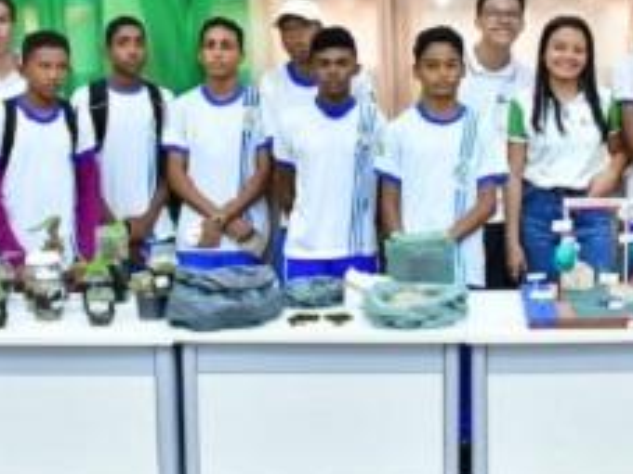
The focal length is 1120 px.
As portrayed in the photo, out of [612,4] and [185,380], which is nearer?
[185,380]

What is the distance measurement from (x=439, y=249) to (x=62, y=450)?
1.13 metres

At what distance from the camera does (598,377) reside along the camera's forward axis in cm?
289

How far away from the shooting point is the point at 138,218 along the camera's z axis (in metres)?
3.97

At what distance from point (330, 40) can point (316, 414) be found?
121 cm

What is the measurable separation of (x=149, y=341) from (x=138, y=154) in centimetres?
112

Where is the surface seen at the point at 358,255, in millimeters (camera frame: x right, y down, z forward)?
(141, 58, 3701)

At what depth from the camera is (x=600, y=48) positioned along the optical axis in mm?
4118

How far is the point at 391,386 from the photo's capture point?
295 centimetres

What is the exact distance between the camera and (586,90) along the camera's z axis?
3.62 meters

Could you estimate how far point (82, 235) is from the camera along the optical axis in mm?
3757

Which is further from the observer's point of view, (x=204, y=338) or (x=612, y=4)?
(x=612, y=4)

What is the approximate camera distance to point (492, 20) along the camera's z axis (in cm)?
370

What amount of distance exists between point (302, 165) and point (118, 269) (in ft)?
2.28

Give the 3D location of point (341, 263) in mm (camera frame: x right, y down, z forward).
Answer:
(86, 84, 3685)

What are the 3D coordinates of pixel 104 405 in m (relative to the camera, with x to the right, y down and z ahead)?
(-0.55, 0.44, 3.06)

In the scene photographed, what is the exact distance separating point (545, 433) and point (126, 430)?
3.60 ft

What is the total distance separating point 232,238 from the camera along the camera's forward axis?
3.85 metres

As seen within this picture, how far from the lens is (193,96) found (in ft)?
12.7

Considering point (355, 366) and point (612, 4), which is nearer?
point (355, 366)

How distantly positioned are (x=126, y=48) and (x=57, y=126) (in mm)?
399
